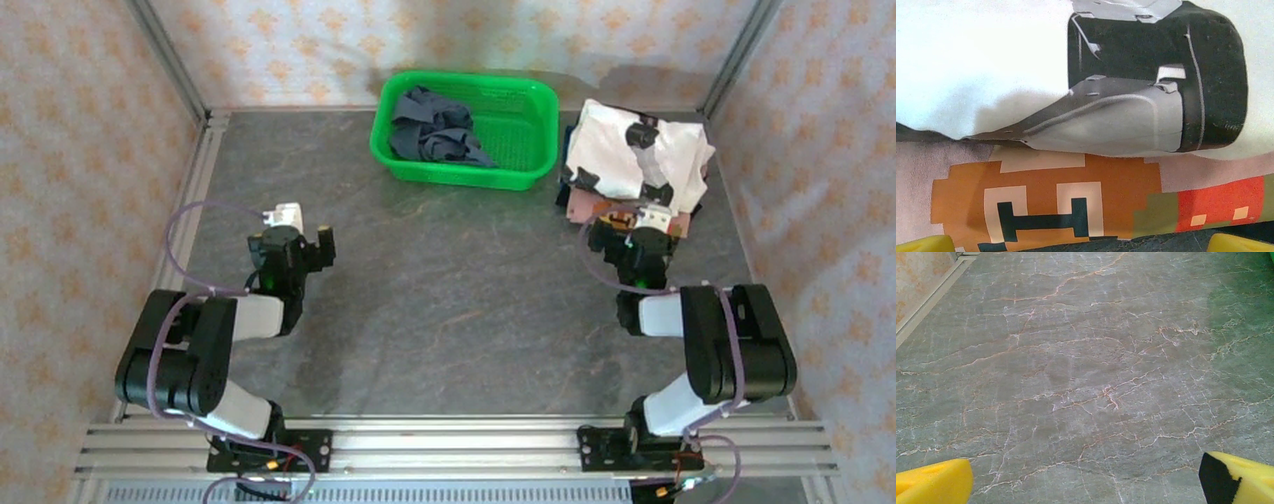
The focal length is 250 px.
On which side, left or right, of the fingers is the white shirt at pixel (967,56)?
left

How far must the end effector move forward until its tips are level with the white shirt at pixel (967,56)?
about 3.0 cm

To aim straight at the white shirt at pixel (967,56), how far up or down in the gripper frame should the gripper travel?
6.3 cm up

